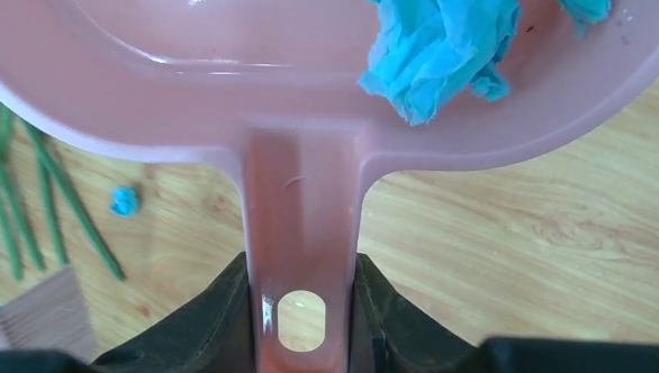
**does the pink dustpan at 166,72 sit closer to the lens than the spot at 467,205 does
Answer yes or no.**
yes

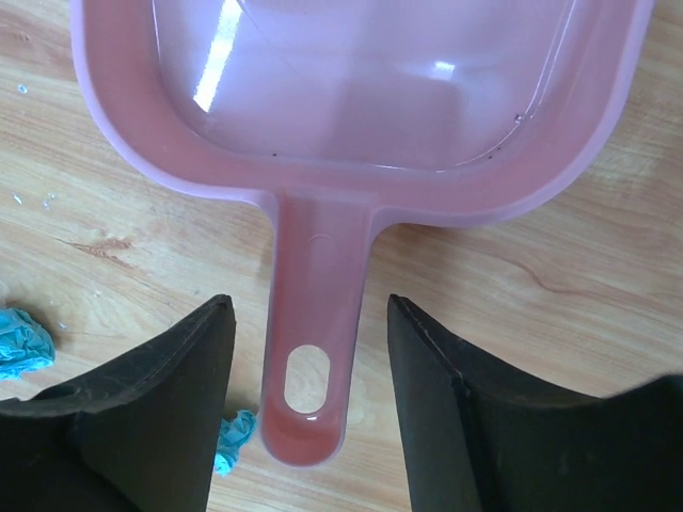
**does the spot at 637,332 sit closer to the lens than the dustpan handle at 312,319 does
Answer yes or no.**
no

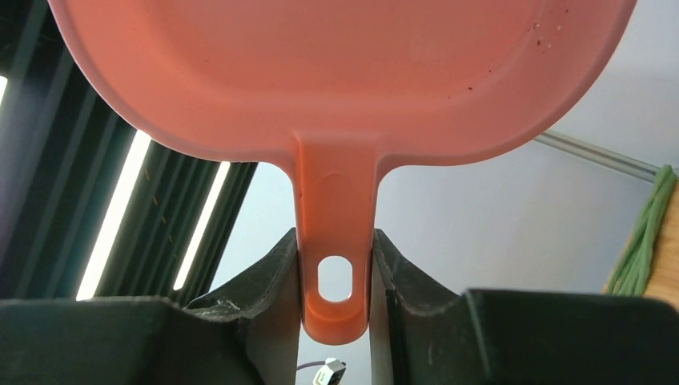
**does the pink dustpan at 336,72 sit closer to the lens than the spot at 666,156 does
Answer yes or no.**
yes

